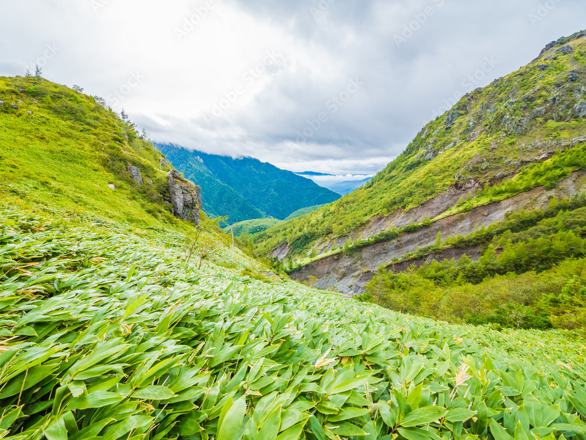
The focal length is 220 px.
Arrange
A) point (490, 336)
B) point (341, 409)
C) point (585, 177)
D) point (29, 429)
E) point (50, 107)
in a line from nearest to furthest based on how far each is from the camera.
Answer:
1. point (29, 429)
2. point (341, 409)
3. point (490, 336)
4. point (50, 107)
5. point (585, 177)

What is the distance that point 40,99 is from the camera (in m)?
31.4

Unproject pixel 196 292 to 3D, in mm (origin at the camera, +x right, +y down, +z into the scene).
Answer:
(-1231, 918, 2746)

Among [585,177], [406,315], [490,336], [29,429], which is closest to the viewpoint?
[29,429]

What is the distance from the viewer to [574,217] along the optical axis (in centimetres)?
5916

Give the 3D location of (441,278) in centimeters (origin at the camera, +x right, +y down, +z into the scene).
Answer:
(3619, 1453, 5771)

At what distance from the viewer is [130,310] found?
180cm

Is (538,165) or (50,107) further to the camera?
(538,165)

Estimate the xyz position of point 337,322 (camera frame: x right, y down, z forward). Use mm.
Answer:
(599, 1456, 3208)

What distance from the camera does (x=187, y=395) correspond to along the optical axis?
119cm

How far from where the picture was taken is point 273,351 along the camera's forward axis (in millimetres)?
1730

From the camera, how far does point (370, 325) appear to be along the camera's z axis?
327 centimetres

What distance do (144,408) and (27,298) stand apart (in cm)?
194

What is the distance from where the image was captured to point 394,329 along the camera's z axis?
9.86 feet

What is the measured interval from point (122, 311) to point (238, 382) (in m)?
1.22

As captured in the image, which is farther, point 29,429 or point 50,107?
point 50,107

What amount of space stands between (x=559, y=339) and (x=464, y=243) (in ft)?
236

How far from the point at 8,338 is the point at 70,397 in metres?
0.76

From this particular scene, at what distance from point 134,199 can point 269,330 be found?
31725mm

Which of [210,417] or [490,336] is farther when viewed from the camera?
[490,336]

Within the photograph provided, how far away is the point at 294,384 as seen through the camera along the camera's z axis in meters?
1.47

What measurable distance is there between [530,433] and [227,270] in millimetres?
8222

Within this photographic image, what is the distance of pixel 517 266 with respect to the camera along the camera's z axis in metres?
54.2
